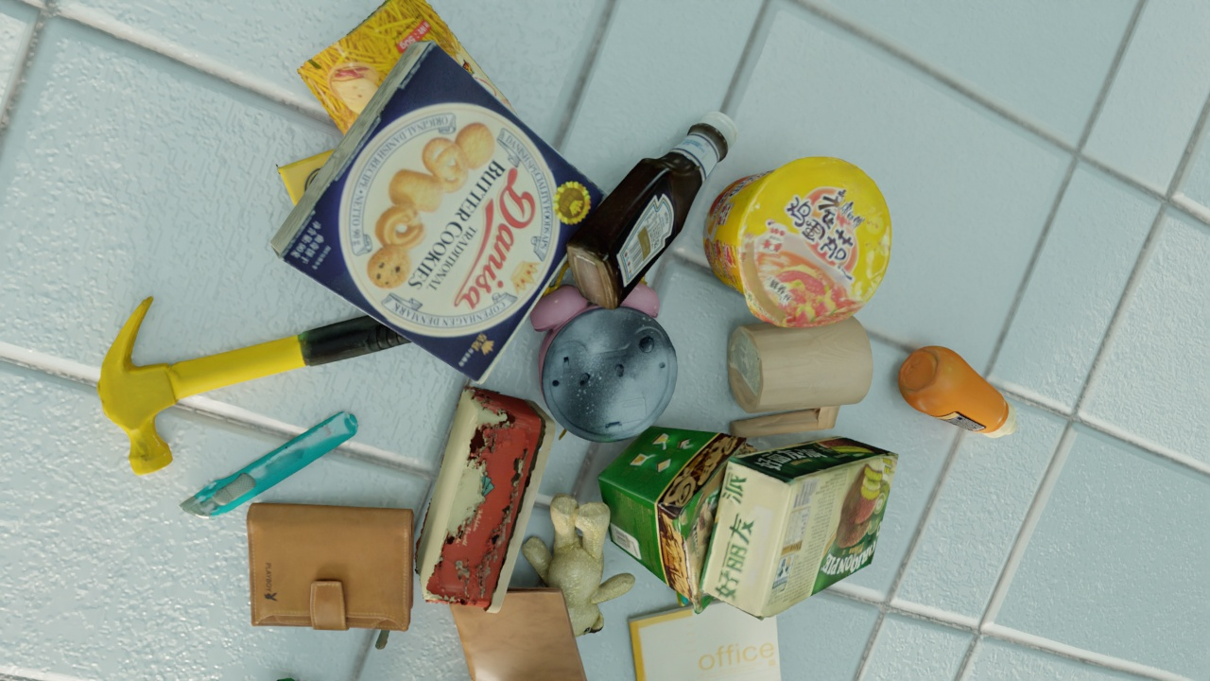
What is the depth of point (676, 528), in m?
0.682
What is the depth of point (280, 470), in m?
0.694
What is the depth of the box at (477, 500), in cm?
71.1
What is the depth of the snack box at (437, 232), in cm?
63.9
